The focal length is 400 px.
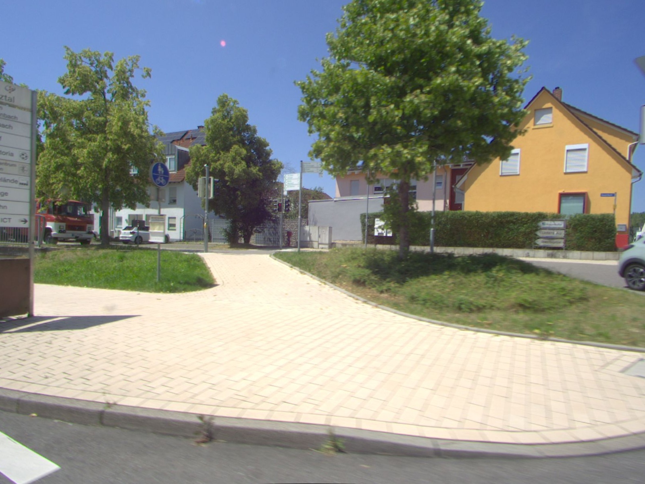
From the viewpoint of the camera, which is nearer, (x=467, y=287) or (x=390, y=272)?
(x=467, y=287)

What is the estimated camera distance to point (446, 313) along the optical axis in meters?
6.95

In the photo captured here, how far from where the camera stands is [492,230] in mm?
21723

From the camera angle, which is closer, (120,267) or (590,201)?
(120,267)

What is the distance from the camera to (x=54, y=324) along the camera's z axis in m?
5.99

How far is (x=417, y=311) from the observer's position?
710 centimetres

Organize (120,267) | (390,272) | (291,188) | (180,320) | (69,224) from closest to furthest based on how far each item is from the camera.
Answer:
(180,320) < (390,272) < (120,267) < (291,188) < (69,224)

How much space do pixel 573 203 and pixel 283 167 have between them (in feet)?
59.0

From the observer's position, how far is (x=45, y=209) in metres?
15.8

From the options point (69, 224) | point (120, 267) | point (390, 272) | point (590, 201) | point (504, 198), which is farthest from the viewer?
point (504, 198)

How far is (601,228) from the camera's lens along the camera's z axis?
19.3 meters

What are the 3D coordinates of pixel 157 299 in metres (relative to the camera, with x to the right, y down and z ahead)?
(-3.45, 1.17, 8.15)

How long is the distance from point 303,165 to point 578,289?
10.00 m

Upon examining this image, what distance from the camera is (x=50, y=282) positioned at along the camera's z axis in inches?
448

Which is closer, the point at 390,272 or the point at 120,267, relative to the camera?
the point at 390,272

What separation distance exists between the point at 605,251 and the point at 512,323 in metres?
16.9

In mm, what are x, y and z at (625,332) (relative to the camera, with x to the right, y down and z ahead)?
(4202, 1214, 5627)

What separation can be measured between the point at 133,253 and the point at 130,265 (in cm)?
224

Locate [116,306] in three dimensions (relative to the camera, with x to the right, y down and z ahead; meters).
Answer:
(-3.90, 1.18, 7.33)

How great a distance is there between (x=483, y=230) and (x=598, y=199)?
743 centimetres

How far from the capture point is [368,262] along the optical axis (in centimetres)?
1069

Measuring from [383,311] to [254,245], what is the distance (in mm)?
20870

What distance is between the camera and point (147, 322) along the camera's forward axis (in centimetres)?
616
